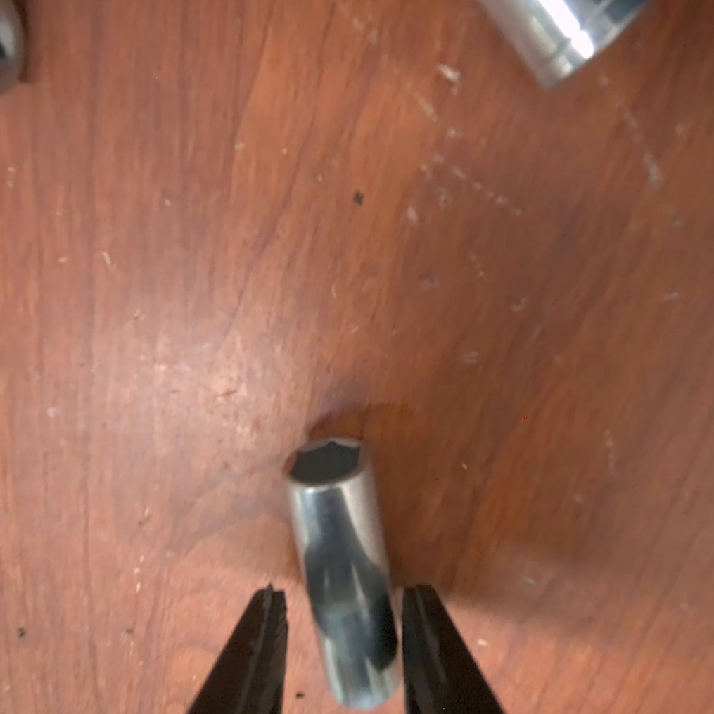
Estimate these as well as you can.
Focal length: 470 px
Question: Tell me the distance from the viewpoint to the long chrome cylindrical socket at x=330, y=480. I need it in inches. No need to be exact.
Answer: 3 inches

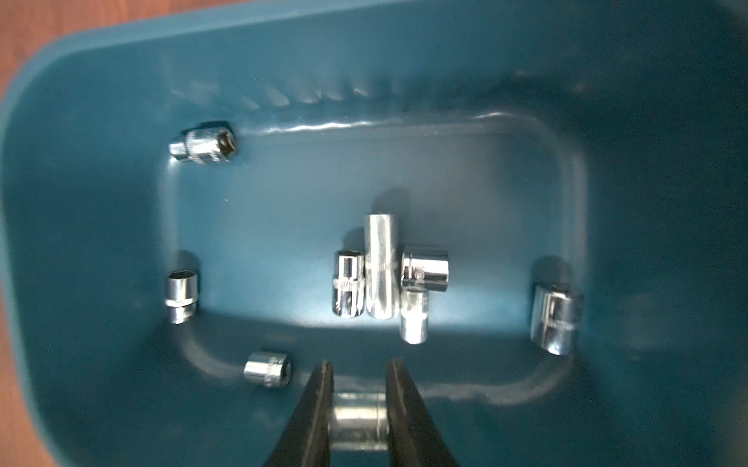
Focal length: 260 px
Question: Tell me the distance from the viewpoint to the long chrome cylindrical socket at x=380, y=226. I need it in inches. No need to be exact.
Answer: 5 inches

